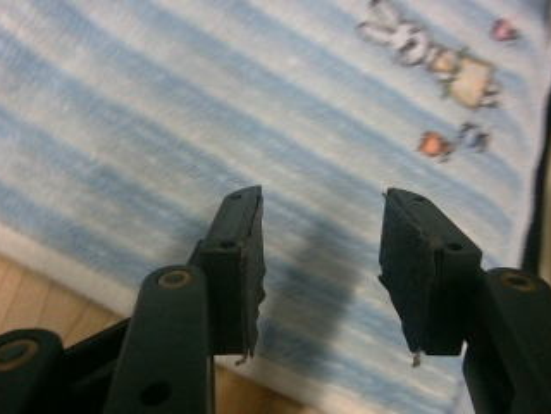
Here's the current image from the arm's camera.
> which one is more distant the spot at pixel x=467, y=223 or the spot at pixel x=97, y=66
the spot at pixel x=467, y=223
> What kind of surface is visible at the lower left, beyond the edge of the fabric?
It is a light brown surface that looks like wood.
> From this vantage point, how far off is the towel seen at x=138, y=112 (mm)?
132 millimeters
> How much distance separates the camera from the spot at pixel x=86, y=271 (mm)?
120 millimeters
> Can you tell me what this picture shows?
Two dark gripper jaws with worn pads are held open above a blue and white striped cloth, which has small cartoon-like figures printed near its upper right and lies on a light brown wood-like surface.
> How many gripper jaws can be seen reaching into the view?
There are two gripper jaws.
